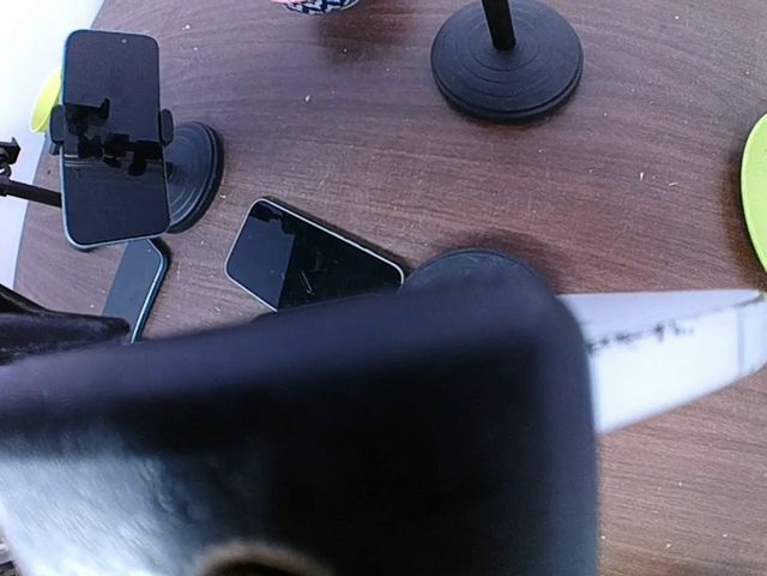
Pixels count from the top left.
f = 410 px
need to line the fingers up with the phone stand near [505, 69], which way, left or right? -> right
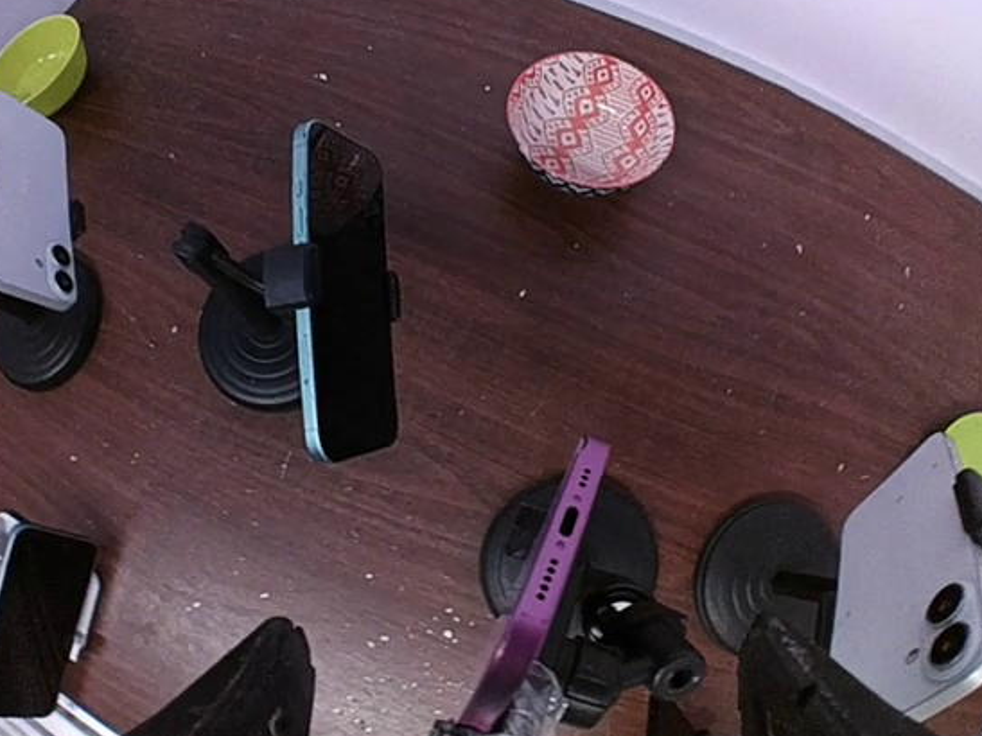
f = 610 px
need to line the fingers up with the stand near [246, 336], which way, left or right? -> left
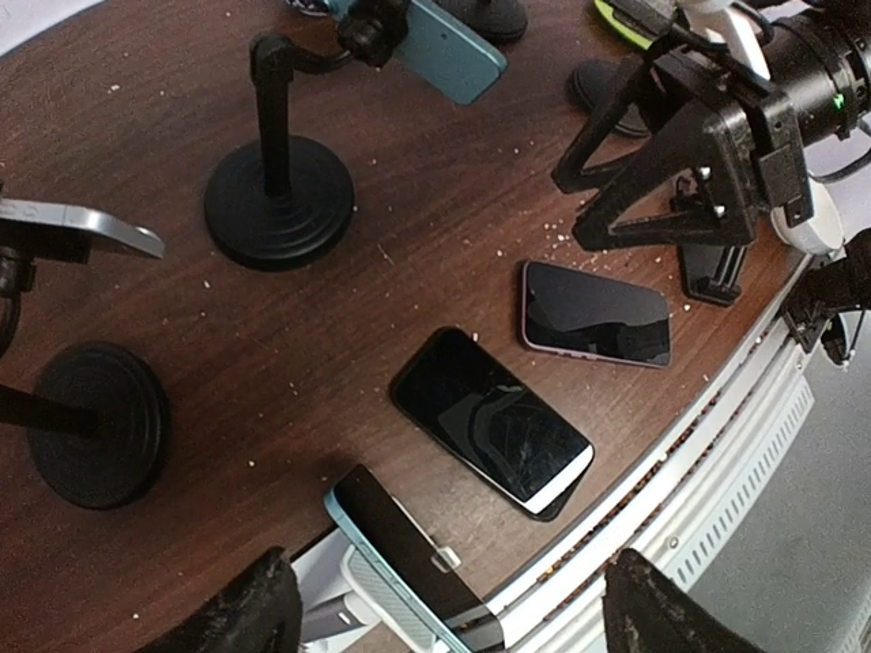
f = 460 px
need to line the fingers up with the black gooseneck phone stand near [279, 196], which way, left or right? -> left
